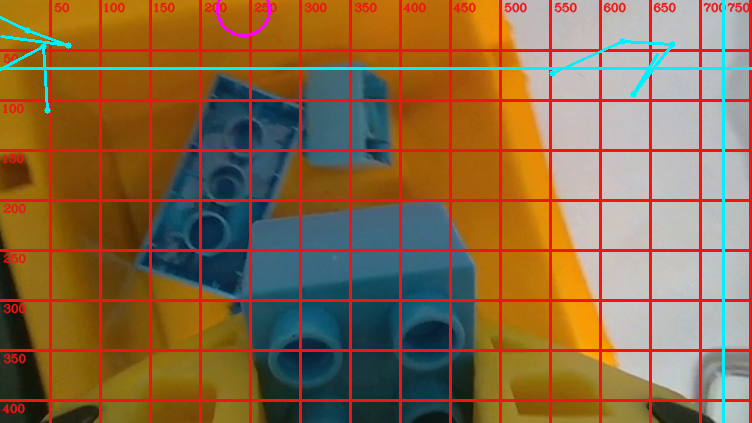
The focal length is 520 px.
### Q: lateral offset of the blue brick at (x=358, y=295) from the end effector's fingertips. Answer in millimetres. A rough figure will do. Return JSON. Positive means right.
{"right_mm": -2}

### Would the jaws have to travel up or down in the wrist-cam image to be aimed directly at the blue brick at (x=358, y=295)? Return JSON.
{"result": "up"}

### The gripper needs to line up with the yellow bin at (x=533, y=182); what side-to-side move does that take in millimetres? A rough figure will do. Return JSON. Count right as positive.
{"right_mm": 40}

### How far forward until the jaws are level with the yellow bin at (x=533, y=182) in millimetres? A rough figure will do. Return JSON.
{"result_mm": 46}

